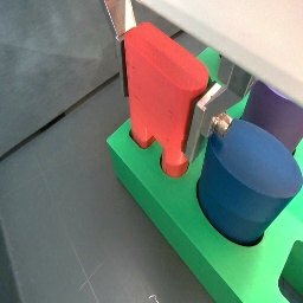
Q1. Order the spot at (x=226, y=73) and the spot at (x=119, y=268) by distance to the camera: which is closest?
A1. the spot at (x=226, y=73)

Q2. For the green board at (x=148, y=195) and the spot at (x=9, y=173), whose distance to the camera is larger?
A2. the spot at (x=9, y=173)

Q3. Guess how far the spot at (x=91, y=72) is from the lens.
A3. 294 millimeters

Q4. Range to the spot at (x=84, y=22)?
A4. 287 millimeters

